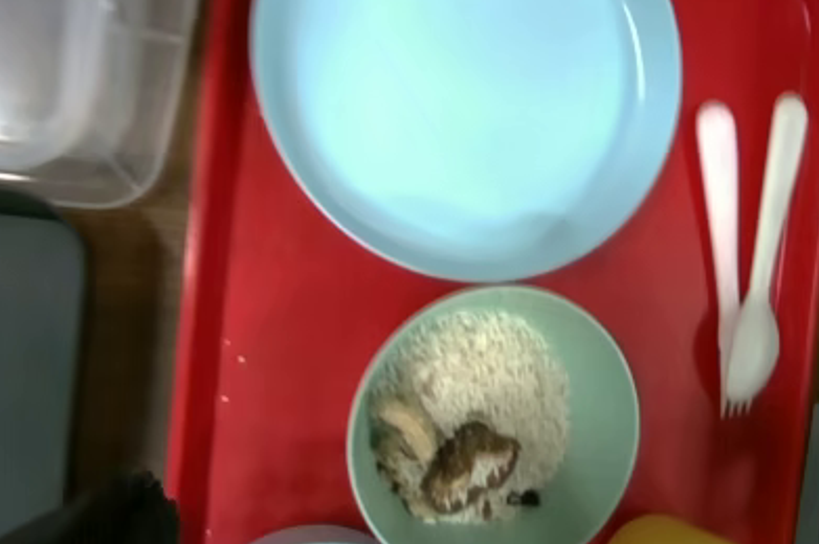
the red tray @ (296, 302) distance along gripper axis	0.176 metres
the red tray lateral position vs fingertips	left 0.085 metres
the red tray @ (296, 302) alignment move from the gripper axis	left 0.085 metres / down 0.067 metres
